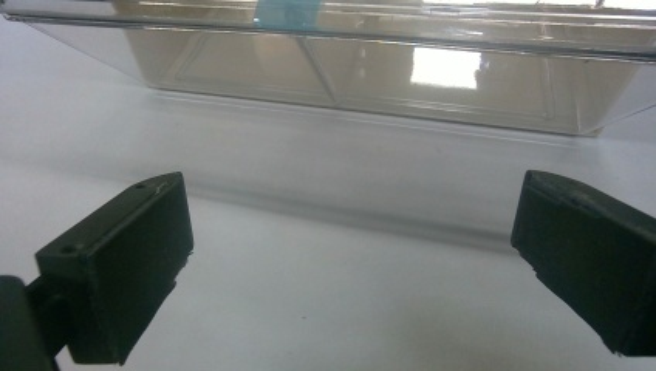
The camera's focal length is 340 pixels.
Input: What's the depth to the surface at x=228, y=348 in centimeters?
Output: I'd say 13.1 cm.
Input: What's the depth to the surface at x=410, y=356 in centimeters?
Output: I'd say 12.4 cm.
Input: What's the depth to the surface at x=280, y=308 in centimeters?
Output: I'd say 13.8 cm.
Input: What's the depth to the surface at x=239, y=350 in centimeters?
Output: I'd say 13.1 cm.
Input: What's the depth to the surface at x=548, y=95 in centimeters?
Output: I'd say 13.3 cm.
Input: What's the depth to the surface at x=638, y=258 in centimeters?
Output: I'd say 6.2 cm.
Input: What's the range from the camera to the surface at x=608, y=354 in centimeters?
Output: Maybe 11.9 cm.
